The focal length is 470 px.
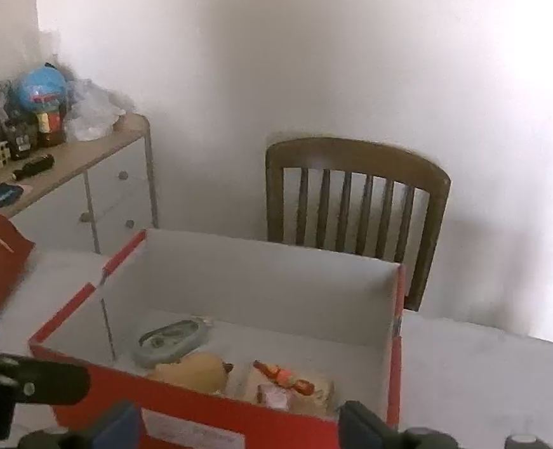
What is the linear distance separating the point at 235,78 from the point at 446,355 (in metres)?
0.89

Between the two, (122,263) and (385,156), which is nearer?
(122,263)

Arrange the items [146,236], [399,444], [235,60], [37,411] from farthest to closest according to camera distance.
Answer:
[235,60]
[146,236]
[37,411]
[399,444]

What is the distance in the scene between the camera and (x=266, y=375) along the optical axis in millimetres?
387

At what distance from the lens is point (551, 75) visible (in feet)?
3.14

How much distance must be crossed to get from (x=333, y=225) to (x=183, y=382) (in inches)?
35.46

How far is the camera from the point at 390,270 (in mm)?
454

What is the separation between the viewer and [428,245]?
1.11 meters

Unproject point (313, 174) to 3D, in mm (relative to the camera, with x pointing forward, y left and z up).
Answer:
(1208, -94, 130)

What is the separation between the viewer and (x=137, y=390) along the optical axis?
1.007 feet

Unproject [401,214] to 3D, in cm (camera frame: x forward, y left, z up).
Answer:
(115.6, -31.1, 3.2)

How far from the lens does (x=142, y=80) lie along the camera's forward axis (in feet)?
3.99

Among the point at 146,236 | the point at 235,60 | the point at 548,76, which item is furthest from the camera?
the point at 235,60

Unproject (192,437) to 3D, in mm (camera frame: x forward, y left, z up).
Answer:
(318, 61, -155)

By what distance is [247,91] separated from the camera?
1.17 m

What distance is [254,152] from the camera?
48.61 inches

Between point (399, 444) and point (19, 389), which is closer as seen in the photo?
point (399, 444)

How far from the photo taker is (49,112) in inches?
43.97

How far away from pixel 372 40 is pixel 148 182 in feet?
2.34

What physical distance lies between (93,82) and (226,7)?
0.45 metres

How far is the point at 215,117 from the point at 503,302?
3.090 ft

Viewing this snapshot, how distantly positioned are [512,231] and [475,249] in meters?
0.12

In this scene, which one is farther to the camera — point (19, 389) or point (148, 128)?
point (148, 128)
